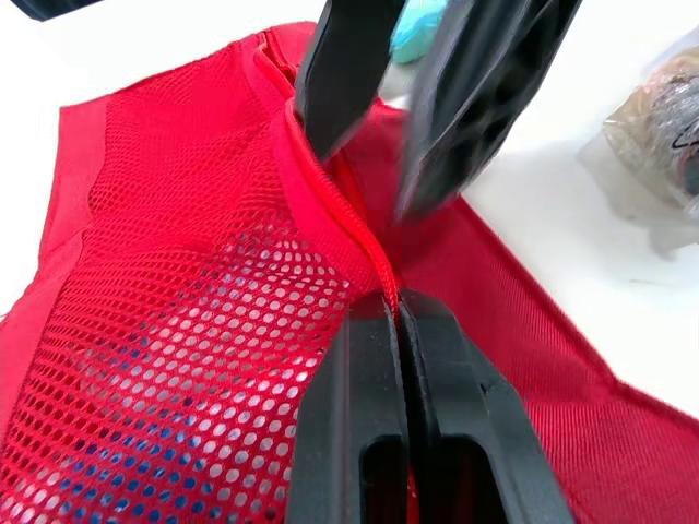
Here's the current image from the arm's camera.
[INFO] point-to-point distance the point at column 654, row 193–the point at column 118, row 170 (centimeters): 22
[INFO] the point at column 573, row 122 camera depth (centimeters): 17
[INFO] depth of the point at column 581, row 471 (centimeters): 9
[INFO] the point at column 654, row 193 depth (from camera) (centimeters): 14
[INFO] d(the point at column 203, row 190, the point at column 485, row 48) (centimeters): 11
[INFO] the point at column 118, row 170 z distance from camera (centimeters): 20
